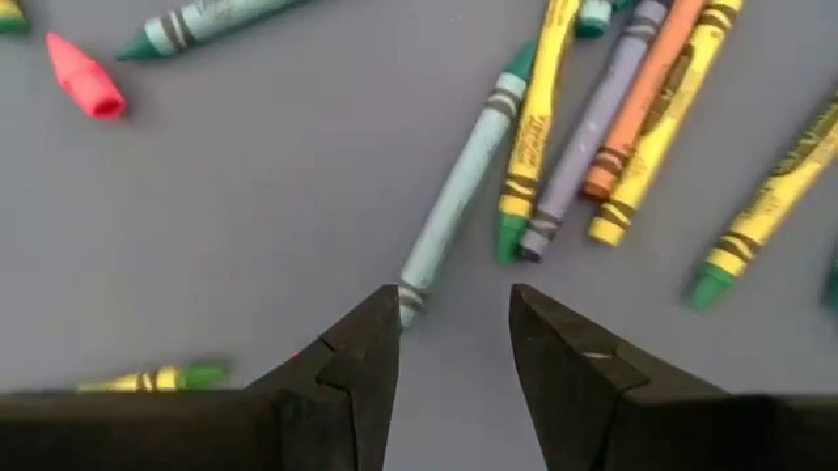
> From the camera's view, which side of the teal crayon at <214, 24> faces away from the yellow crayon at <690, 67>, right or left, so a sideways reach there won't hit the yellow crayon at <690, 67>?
Left
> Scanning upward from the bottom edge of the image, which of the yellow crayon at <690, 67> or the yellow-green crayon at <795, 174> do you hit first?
The yellow-green crayon
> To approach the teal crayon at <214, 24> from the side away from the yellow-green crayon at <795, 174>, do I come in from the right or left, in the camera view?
Left
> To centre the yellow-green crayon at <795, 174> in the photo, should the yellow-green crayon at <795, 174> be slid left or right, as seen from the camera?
Left
